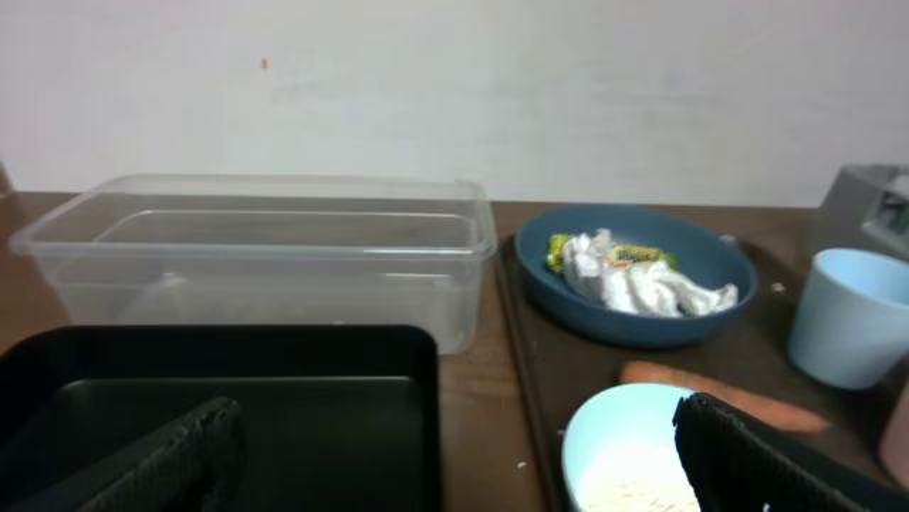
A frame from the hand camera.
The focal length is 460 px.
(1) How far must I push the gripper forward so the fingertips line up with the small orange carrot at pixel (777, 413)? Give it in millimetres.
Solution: 151 millimetres
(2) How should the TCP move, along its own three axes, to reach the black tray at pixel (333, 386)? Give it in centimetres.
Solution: Left: 8.8 centimetres, down: 15.2 centimetres, forward: 18.0 centimetres
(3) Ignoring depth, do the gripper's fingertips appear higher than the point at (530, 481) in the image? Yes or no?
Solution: Yes
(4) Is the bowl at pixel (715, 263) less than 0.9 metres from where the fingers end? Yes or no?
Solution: Yes
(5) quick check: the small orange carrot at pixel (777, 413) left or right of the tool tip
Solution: Right
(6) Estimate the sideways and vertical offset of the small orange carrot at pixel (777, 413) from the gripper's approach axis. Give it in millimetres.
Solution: Right: 207 millimetres, down: 148 millimetres
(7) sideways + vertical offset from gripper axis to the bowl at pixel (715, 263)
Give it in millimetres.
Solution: Right: 238 millimetres, down: 121 millimetres
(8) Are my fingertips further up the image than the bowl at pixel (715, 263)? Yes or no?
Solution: No
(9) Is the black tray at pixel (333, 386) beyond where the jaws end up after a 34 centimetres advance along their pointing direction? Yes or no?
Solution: No
